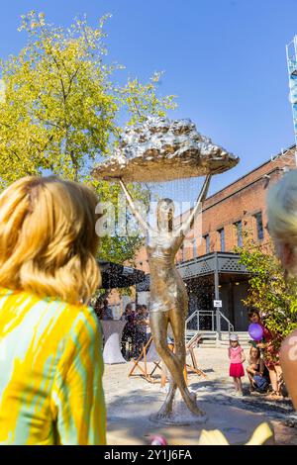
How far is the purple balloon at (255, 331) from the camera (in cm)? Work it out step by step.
Edges: (256, 323), (256, 341)
True size ≈ 29.3 cm
Apparent size = 341 − 323 = 18 px
Focal length ≈ 440 px
Distance from the camera = focal length × true size / apparent size = 440 × 29.3 / 18 = 716.2 cm
